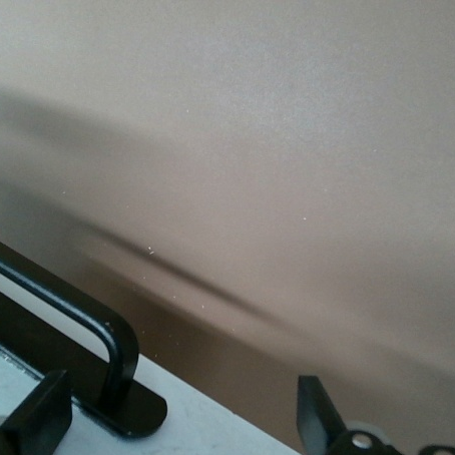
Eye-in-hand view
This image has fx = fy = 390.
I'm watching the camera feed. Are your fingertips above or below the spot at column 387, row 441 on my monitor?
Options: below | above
above
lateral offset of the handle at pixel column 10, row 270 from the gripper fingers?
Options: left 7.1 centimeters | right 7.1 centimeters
left 7.1 centimeters
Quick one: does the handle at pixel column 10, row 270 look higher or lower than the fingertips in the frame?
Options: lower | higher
higher
